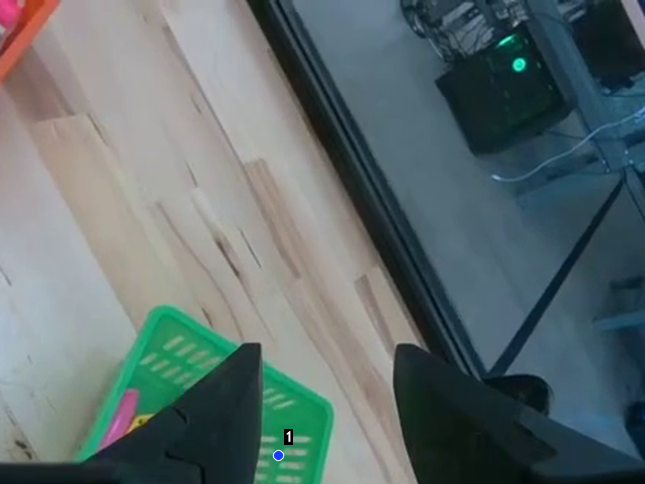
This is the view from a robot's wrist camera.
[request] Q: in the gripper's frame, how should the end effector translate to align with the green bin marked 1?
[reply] Move 0.5 inches to the left and 4.9 inches down.
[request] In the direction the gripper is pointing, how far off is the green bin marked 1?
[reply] About 4.5 inches, forward only.
